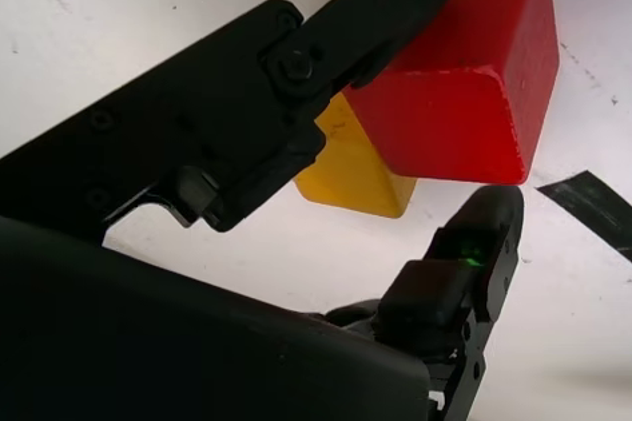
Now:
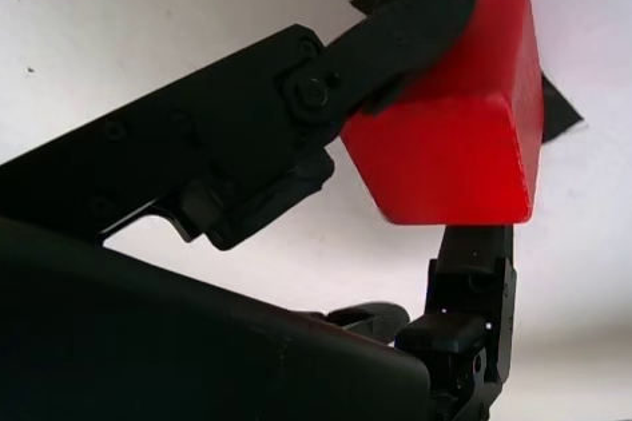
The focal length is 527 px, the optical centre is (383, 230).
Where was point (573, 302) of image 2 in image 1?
out of view
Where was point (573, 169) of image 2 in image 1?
out of view
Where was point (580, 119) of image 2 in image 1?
out of view
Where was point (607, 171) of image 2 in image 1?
out of view
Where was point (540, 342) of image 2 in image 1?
out of view
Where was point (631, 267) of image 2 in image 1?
out of view
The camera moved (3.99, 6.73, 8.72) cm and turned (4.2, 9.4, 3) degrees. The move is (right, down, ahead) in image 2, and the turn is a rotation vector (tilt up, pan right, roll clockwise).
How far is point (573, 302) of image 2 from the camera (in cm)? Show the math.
Match in image 1: out of view, so can't triangulate
Depth: about 29.6 cm
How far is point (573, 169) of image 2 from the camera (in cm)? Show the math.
Match in image 1: out of view, so can't triangulate
Depth: about 20.3 cm
